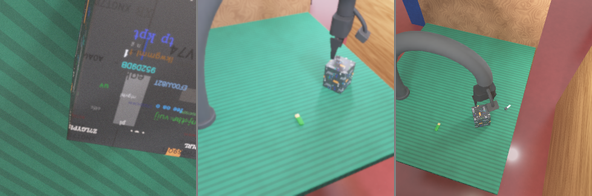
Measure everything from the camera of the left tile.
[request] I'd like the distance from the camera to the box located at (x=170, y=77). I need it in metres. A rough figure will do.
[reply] 0.10 m
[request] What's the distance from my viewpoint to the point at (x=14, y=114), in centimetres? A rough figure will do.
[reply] 21 cm
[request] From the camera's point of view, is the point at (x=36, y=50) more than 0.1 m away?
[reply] yep
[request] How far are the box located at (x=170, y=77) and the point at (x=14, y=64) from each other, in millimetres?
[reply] 131 mm
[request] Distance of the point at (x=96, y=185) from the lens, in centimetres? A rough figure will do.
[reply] 25 cm
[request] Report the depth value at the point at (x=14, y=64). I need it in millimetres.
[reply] 193 mm
